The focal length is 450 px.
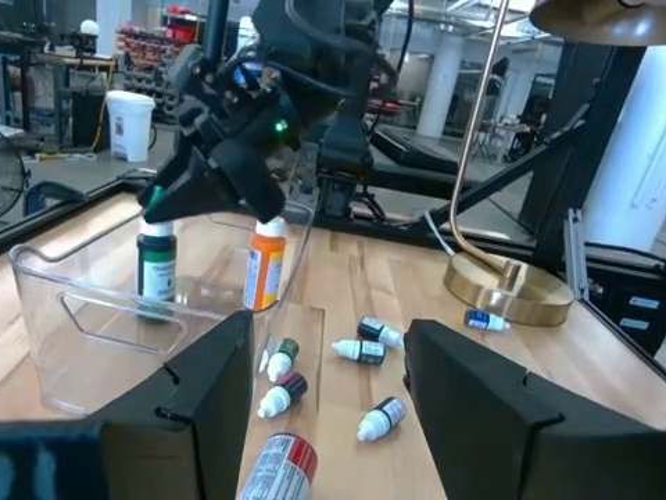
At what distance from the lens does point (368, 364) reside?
1.109ft

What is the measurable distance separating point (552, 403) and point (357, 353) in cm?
27.5

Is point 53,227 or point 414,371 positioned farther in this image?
point 53,227

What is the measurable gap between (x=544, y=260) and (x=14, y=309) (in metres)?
0.656

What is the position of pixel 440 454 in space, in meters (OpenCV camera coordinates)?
(0.021, 0.040, 0.089)

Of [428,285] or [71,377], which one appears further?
[428,285]

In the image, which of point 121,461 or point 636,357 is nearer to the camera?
point 121,461

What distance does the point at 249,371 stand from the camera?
0.089 metres

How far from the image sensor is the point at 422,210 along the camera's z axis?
2.436ft

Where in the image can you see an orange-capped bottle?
(264,264)

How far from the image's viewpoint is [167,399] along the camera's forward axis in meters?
0.061

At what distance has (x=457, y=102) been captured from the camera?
10.027 ft

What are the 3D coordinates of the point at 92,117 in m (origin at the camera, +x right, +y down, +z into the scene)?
(-1.116, -0.614, 1.986)

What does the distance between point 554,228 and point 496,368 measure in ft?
2.145

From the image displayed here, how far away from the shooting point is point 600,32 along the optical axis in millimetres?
574

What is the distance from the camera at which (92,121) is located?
199.5 centimetres

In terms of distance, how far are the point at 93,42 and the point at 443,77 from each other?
2105mm

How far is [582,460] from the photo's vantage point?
5.5 cm
